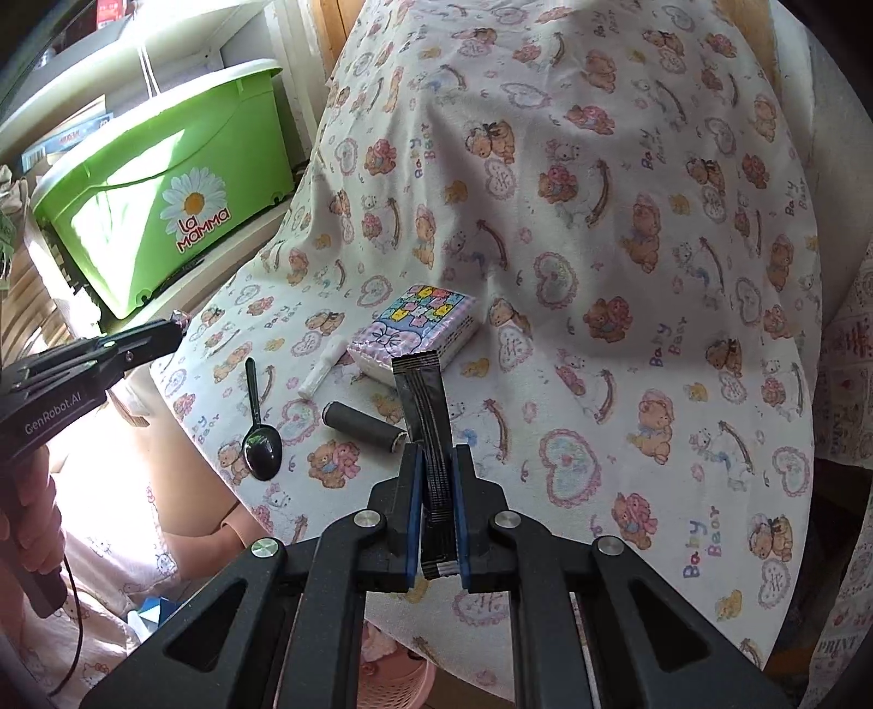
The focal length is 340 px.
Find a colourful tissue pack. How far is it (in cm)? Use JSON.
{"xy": [418, 333], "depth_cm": 19.2}
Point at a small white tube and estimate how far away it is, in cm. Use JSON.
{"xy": [323, 371], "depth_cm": 22.0}
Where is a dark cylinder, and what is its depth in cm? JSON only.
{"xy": [363, 434], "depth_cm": 17.7}
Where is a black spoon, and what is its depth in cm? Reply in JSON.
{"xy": [262, 442], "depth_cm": 18.4}
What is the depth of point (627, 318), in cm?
18.1
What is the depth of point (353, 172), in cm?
24.6
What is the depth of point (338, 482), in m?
0.167
